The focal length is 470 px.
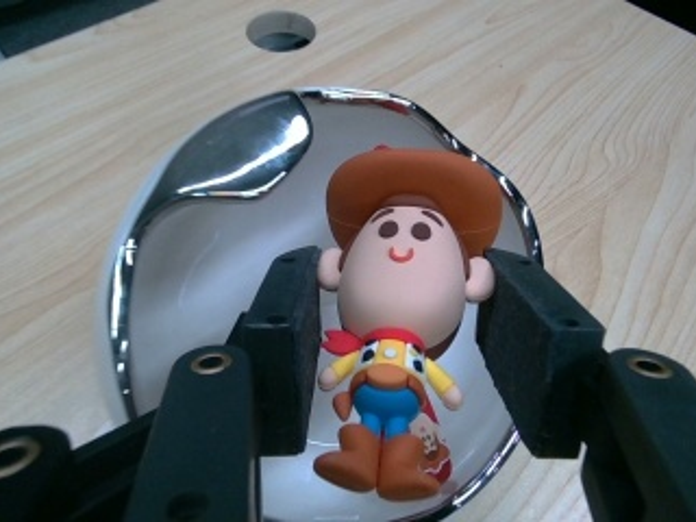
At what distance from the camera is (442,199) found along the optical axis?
0.341 feet

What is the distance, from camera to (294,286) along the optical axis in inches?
3.40

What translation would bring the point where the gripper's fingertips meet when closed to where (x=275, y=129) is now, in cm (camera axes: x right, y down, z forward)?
(-3.0, -4.1, 0.6)

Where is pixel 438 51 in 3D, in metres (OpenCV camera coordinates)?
(0.064, -0.149, 0.334)

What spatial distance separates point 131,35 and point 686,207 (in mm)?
371

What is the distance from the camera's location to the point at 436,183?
0.331 feet

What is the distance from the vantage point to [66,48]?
0.312m

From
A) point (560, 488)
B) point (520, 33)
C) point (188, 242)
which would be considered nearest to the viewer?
point (188, 242)

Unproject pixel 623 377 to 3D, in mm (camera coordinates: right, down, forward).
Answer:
(38, 16, 64)

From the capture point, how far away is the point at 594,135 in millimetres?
299

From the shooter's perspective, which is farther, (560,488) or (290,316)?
(560,488)

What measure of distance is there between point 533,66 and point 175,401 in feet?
1.147

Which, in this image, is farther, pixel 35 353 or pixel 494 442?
pixel 35 353

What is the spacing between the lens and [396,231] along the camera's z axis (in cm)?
9.4

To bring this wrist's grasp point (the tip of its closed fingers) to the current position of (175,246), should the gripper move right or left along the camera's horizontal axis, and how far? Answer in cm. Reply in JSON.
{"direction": "left", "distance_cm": 5.4}

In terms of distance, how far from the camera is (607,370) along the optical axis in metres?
0.068

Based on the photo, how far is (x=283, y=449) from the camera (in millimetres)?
78

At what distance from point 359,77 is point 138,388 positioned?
0.266 m

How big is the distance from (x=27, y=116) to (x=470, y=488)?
307 mm

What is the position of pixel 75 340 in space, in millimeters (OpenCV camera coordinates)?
(-121, 35, 210)

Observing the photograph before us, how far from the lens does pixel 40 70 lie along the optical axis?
300mm

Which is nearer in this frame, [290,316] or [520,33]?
[290,316]

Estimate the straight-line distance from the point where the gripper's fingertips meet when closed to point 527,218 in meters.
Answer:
0.062

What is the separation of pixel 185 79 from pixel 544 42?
25.9 cm

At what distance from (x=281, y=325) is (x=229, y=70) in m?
0.280

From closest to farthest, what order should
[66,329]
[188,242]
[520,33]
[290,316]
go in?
1. [290,316]
2. [188,242]
3. [66,329]
4. [520,33]

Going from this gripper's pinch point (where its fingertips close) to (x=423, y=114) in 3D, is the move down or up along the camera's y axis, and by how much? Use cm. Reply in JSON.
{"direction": "up", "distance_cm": 5.5}
